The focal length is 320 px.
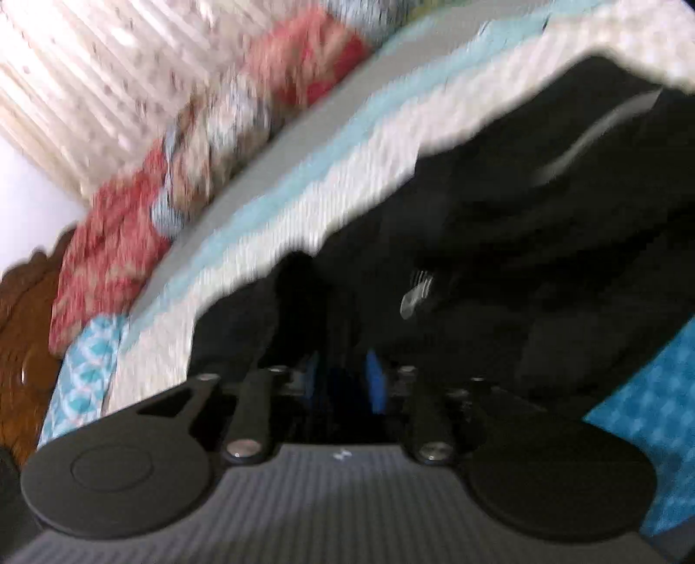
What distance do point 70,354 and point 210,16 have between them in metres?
1.291

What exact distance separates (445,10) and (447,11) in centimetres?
1.1

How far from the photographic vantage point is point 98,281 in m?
0.800

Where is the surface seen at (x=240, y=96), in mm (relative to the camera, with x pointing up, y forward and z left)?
(391, 595, 213)

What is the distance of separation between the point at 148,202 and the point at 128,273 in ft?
0.858

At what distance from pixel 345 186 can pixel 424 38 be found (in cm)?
37.3

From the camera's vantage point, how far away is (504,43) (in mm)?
282

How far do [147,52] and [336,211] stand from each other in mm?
1246

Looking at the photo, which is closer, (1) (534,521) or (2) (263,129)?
(1) (534,521)

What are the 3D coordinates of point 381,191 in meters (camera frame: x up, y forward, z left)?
(0.080, 0.289, -0.038)

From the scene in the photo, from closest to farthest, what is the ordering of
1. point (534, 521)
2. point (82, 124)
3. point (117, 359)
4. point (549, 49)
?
point (534, 521), point (549, 49), point (117, 359), point (82, 124)

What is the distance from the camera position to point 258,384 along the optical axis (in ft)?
0.271

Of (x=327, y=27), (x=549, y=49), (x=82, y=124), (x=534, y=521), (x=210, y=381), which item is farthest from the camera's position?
(x=82, y=124)

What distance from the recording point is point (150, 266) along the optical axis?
749 millimetres

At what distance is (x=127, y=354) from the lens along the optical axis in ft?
2.123

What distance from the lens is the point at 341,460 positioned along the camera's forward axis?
0.178 ft

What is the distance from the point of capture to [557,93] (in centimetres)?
15.5

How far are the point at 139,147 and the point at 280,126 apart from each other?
3.138 feet

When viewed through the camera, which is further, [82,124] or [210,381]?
[82,124]

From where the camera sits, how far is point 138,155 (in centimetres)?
116.9

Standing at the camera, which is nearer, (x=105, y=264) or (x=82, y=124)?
(x=105, y=264)

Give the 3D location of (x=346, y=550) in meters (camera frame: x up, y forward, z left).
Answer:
(-0.038, 0.034, -0.001)

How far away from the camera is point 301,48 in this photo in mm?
535
